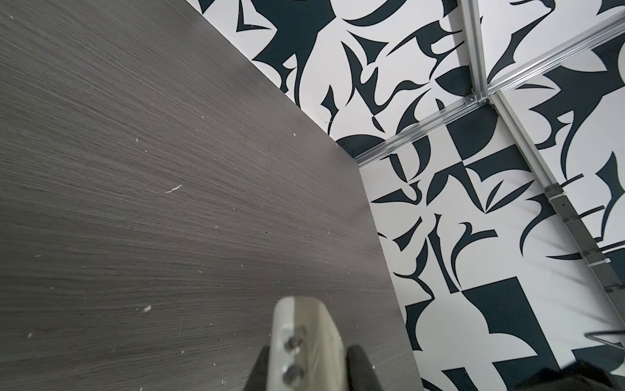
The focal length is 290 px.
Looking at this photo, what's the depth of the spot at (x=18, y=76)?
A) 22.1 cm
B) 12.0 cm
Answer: A)
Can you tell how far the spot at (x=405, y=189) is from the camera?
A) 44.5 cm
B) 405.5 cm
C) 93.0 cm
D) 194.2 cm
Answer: C)
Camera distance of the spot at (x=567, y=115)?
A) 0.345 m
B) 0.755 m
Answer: B)
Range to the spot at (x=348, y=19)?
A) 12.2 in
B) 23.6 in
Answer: B)
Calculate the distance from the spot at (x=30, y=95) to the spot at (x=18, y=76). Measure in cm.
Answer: 1.5 cm
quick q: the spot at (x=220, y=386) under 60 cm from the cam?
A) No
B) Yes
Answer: B)
